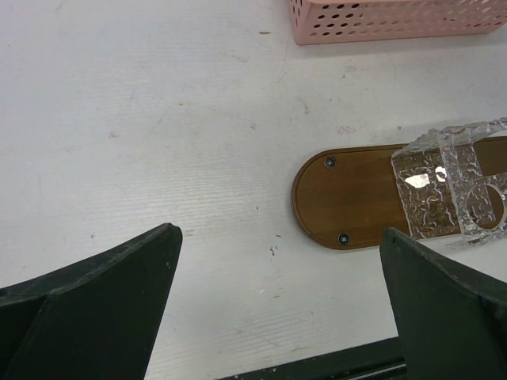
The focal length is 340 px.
**Question:** What's the forward offset of the pink basket @ <330, 21> from the fingertips along the tool axis? A rough figure will do. Tell me briefly.
**Answer:** 27 cm ahead.

**Question:** Could you work out how far sideways the hand needs to shift to line up with the pink basket @ <330, 21>? A rough figure will do. Tell me briefly.
**Answer:** 4 cm to the right, approximately.

